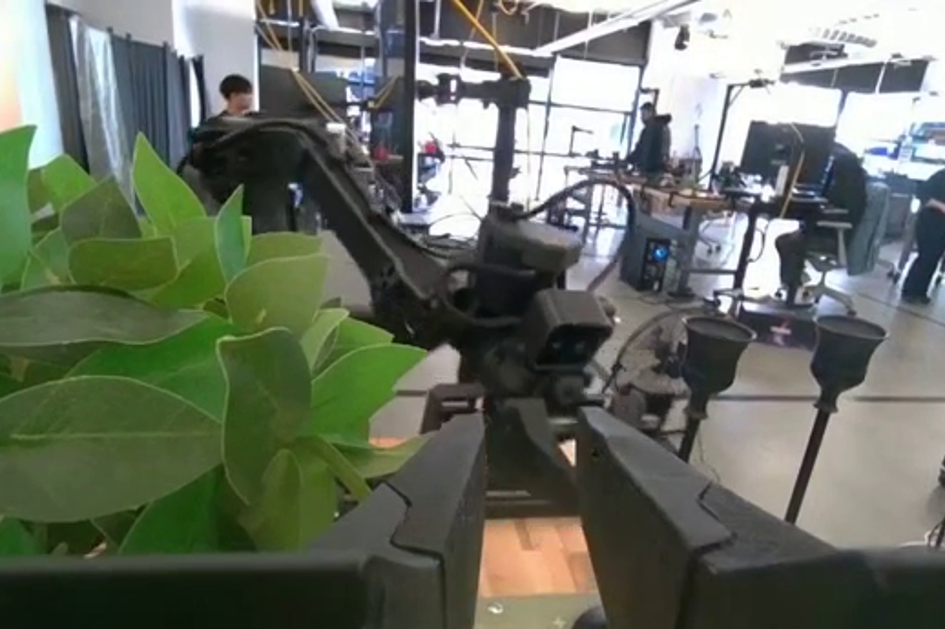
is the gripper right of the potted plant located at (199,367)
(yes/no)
Yes
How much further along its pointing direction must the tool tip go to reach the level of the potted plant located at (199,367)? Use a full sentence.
The potted plant located at (199,367) lies ahead of the gripper tips, along the gripper axis, by 0.5 cm.
